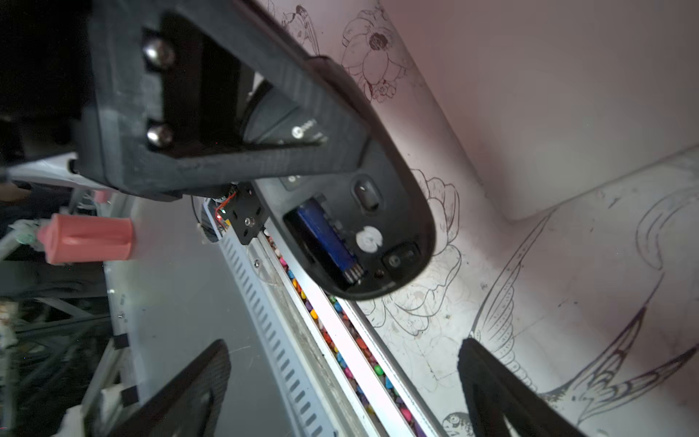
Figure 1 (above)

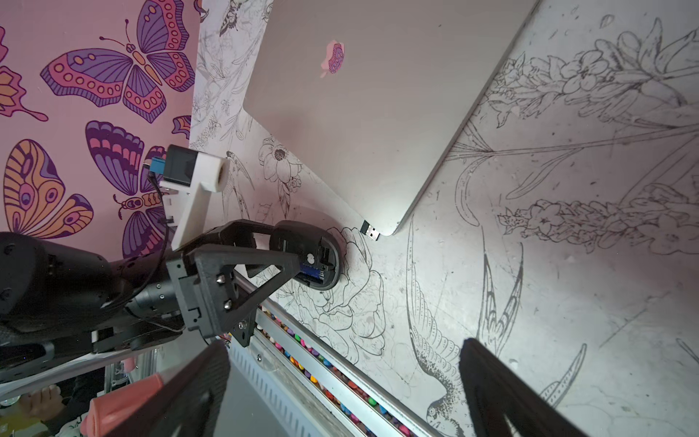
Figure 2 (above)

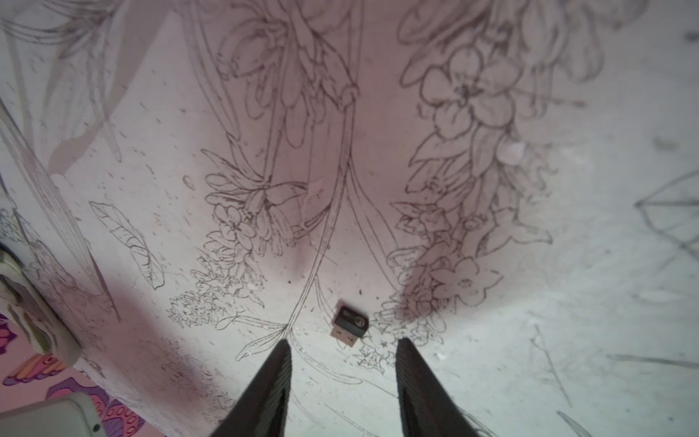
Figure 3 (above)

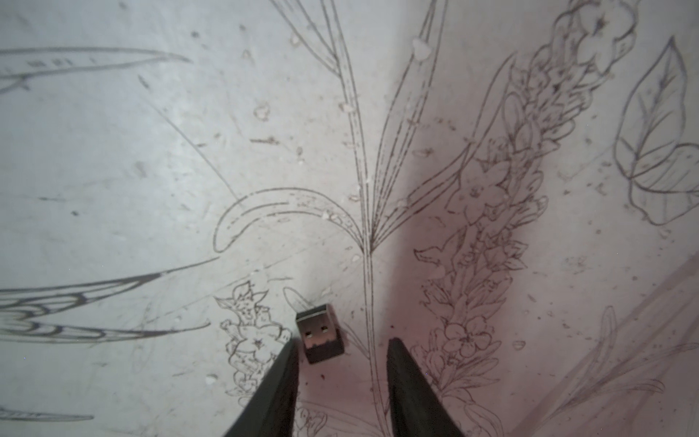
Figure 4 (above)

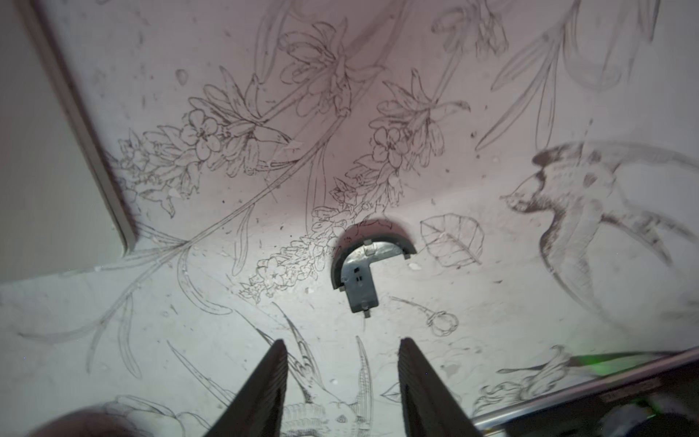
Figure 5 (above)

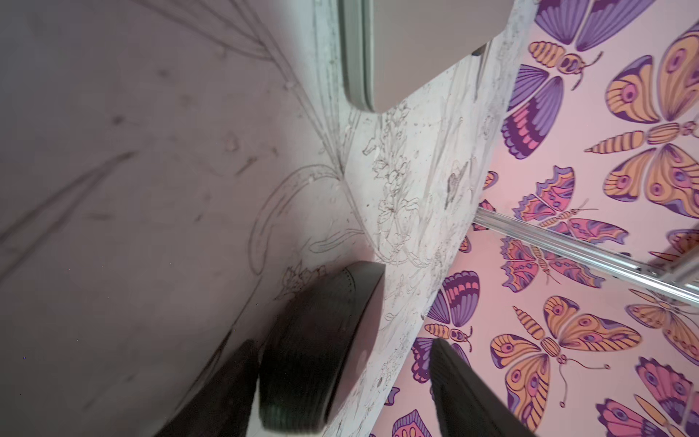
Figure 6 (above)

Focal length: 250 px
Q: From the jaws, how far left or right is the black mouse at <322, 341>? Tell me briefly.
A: Should be 0.009 m to the left.
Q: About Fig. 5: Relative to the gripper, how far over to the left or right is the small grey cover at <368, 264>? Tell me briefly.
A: It comes to 0.015 m to the right.
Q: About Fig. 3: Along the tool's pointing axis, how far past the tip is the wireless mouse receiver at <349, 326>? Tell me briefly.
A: About 0.019 m along the axis.
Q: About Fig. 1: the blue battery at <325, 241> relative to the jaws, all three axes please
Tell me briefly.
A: 0.008 m to the left, 0.034 m up and 0.021 m forward.
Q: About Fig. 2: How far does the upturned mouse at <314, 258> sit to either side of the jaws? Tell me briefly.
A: Something like 0.031 m to the left.
